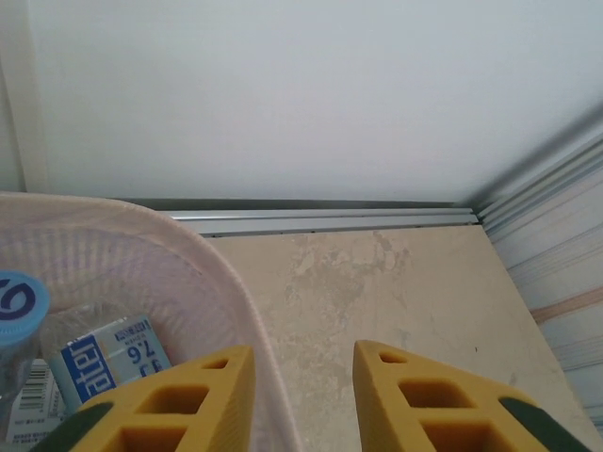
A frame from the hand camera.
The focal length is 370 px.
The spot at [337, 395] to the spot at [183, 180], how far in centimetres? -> 38.3
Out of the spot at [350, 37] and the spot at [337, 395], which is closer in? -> spot at [350, 37]
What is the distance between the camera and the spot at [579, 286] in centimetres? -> 75.8
